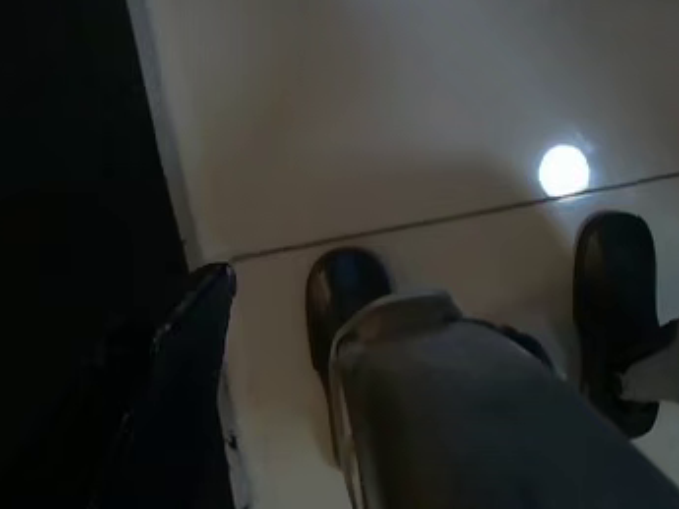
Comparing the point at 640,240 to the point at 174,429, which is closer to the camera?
the point at 174,429

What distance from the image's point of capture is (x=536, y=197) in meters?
0.616

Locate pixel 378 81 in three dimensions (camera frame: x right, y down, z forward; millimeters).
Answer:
(30, -130, 585)

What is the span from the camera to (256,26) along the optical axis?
56.8 centimetres

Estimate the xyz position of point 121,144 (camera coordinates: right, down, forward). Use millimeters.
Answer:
(-151, -77, 560)

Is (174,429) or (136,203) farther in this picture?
(136,203)

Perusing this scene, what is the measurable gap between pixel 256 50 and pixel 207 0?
1.88 inches

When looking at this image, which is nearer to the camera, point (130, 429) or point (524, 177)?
point (130, 429)

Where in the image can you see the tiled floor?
[575,57]

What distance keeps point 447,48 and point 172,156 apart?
0.720ft

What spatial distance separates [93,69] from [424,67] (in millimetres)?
235

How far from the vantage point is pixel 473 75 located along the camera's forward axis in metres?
0.592

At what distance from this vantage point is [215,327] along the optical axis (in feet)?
0.347

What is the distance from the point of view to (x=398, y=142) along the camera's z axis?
23.38 inches

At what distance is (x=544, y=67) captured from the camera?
597mm

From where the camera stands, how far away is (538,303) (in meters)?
0.631

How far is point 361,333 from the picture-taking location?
0.343 meters

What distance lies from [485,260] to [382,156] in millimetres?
117
